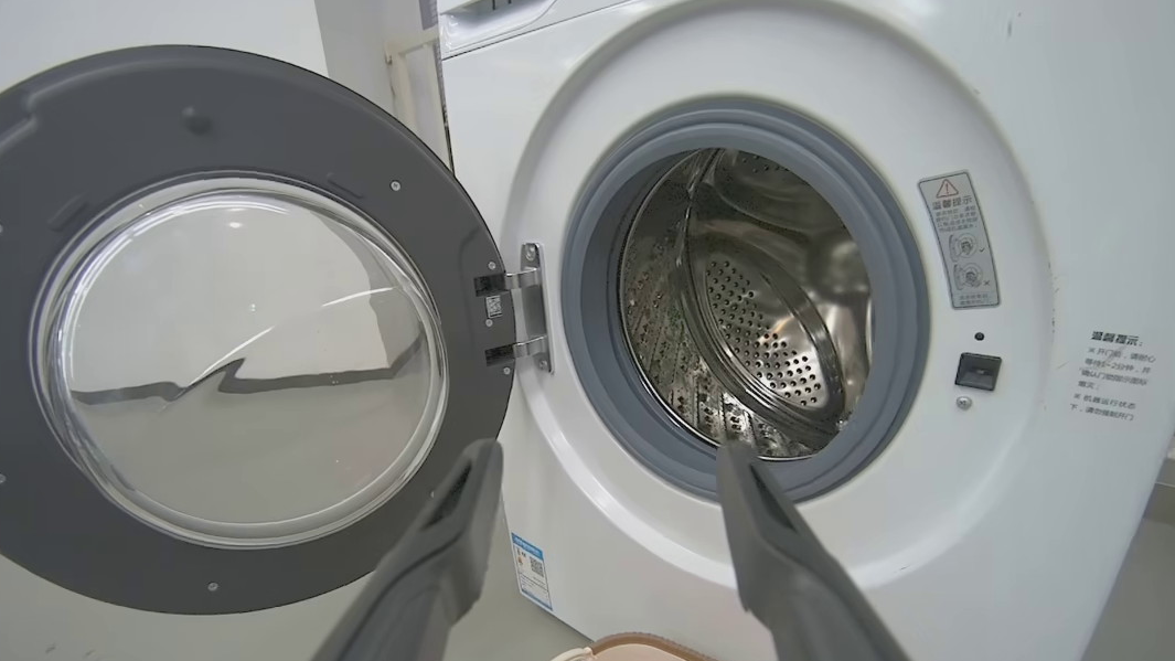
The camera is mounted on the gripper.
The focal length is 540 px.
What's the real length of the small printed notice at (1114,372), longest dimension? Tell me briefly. Maybe 4.6cm.
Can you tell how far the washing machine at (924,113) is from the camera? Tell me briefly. Looks like 30.7cm.
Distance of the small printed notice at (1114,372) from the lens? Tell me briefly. 27.7cm or so.
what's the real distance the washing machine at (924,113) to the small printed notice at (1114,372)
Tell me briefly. 17.7cm
